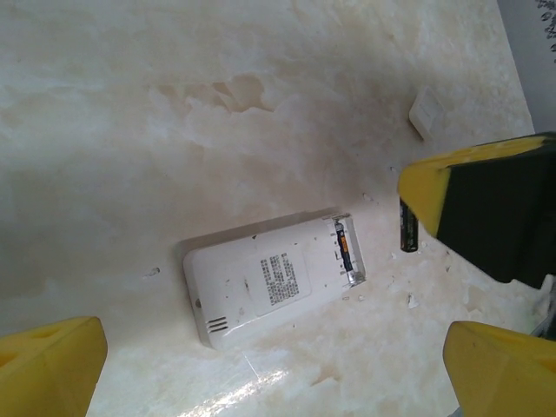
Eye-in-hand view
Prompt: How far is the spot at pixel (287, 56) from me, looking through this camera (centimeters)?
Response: The spot at pixel (287, 56) sits about 25.9 centimeters away.

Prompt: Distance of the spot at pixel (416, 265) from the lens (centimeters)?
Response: I'd estimate 30.1 centimeters.

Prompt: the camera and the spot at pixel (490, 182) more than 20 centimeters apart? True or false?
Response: False.

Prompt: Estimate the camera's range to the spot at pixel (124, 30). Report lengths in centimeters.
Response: Estimated at 18.7 centimeters.

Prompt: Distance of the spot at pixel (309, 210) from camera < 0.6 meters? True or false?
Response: True.

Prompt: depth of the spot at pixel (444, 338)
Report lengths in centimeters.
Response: Somewhere near 30.3 centimeters.

